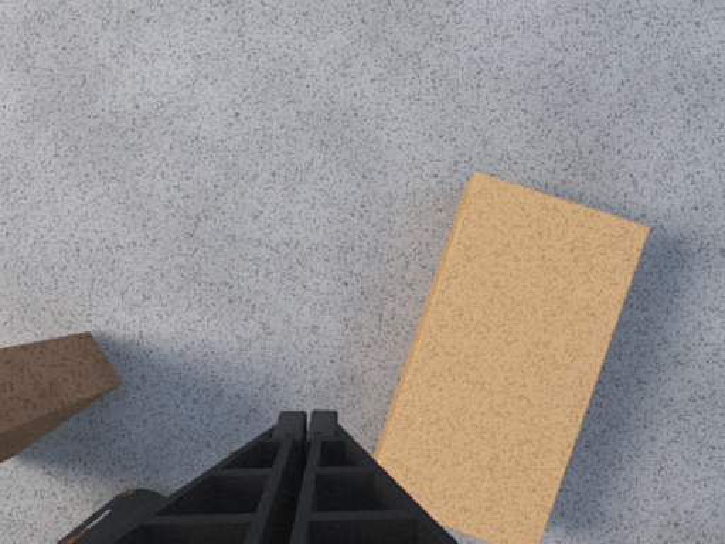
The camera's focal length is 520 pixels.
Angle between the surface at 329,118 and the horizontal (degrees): 0°
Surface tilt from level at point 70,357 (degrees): 90°
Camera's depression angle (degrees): 86°
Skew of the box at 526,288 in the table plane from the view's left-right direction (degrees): 71°
